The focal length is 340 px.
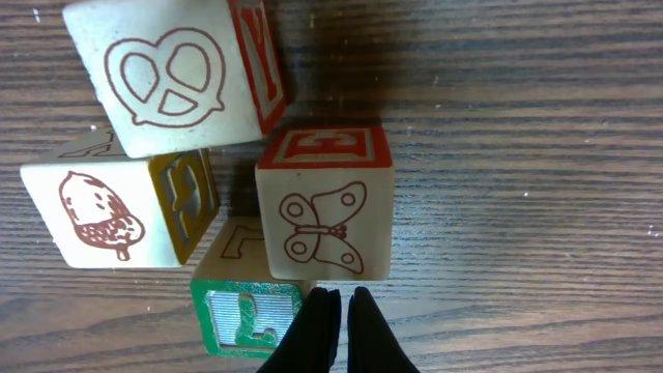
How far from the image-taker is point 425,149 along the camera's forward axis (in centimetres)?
9.8

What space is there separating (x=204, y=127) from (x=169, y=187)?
23 millimetres

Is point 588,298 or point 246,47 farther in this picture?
point 588,298

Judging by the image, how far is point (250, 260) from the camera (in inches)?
3.64

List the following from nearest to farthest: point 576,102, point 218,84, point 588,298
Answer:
1. point 218,84
2. point 576,102
3. point 588,298

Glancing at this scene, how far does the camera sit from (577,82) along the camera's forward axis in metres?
0.087

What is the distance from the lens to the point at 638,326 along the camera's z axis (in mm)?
124

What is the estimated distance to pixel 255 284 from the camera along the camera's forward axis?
0.281ft

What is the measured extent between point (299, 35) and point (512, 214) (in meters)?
0.083

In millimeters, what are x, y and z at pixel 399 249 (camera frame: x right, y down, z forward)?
(23, 21, 114)

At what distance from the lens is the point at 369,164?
2.81 inches

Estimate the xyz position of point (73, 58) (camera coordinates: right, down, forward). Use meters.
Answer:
(-0.071, -0.035, 0.091)

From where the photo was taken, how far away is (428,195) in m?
0.104

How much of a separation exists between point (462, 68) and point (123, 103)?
79 mm

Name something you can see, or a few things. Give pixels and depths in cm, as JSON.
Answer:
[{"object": "green-faced cube", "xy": [243, 317], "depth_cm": 9.0}, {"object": "tilted whitish pretzel cube", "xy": [170, 77], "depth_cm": 6.2}, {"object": "whitish acorn cube", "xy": [104, 211], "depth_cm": 7.7}, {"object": "brown wood-grain table", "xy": [518, 155], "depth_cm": 9.7}]

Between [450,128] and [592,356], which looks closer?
[450,128]

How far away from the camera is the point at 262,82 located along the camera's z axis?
71 mm

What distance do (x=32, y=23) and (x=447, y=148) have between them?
116mm
